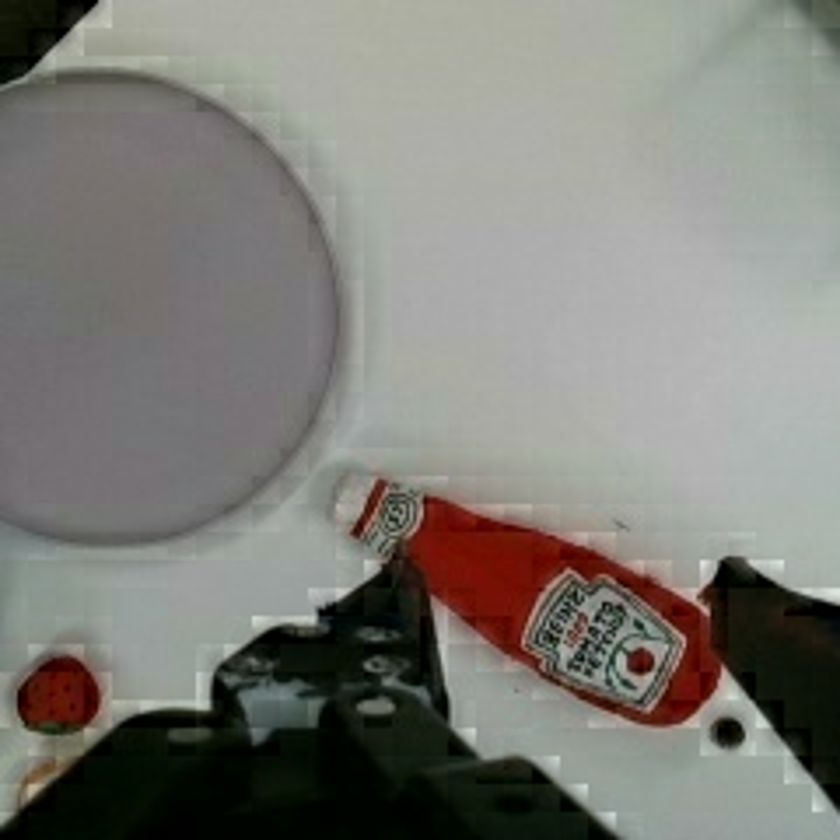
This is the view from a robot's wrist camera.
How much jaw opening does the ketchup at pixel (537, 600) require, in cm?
6.0 cm
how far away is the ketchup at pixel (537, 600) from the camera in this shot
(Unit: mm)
545 mm
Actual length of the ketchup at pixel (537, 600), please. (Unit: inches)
8.4 in
